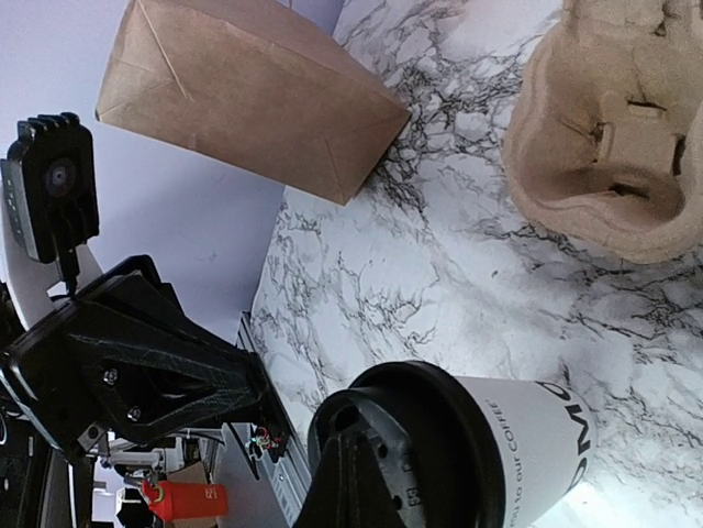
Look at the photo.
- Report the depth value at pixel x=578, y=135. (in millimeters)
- 152 millimeters
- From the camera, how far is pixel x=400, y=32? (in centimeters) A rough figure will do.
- 37 centimeters
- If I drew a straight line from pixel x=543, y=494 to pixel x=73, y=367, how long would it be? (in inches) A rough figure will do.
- 7 inches
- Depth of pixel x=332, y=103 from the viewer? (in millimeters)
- 307 millimeters
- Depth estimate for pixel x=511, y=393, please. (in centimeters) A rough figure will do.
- 12 centimeters
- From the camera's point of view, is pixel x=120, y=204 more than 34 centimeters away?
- Yes
